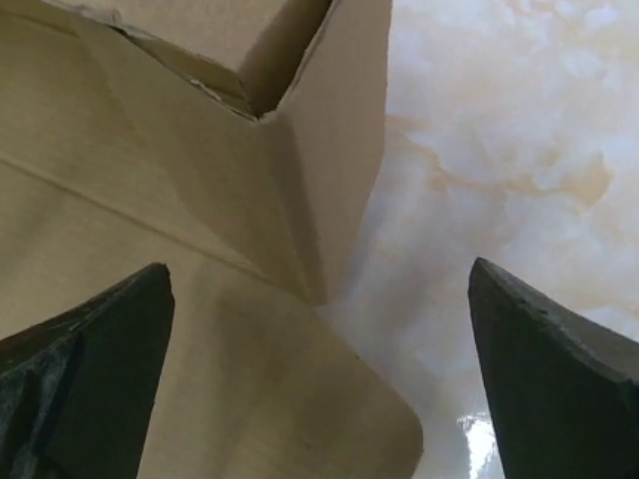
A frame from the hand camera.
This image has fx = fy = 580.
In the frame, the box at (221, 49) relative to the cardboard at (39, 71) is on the right.
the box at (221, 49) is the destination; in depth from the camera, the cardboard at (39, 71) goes closer
